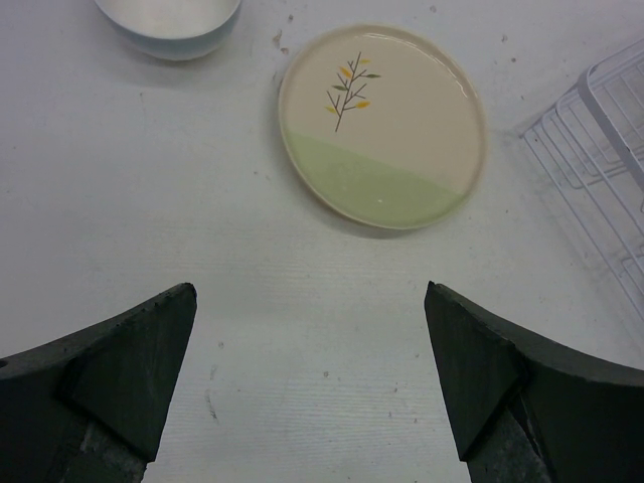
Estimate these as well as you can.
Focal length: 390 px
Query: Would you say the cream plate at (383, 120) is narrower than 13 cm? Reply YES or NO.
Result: NO
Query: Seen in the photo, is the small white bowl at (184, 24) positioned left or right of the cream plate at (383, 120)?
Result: left
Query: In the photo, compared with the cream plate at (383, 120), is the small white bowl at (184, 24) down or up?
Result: up
